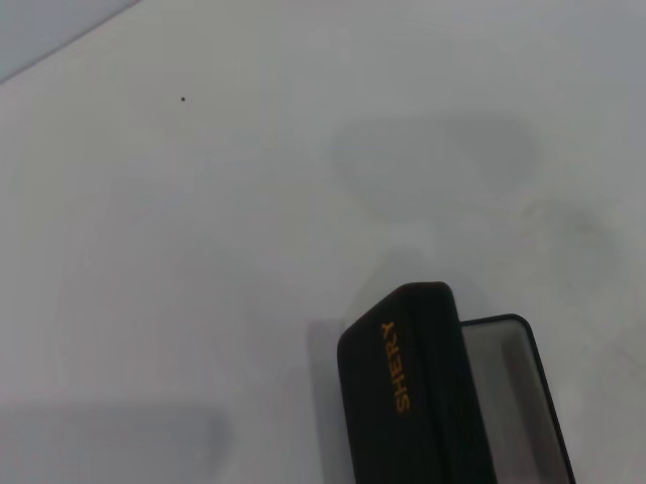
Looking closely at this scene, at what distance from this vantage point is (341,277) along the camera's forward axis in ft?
1.034

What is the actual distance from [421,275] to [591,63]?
168 millimetres

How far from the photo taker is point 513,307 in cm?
30.9

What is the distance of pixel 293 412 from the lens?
289mm

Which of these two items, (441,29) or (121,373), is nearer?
(121,373)

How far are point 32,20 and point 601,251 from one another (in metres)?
0.335

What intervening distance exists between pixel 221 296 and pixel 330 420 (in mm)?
81

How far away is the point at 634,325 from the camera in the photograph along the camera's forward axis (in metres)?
0.307

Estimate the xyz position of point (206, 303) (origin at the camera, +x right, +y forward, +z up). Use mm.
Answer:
(-55, 308, -29)

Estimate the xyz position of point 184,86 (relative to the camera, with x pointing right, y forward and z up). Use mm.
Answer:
(-76, 355, 91)

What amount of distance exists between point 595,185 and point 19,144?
12.44 inches

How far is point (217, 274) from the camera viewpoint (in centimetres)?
31.4

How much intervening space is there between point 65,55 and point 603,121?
0.312 meters

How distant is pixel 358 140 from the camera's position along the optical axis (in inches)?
13.49

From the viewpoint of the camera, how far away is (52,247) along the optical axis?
0.317 m

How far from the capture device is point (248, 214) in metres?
0.326

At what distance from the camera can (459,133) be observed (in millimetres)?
346

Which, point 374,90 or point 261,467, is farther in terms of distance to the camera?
point 374,90

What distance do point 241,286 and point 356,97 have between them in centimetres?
12.9

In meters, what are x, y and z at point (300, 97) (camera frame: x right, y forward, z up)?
(-0.009, 0.353, 0.085)
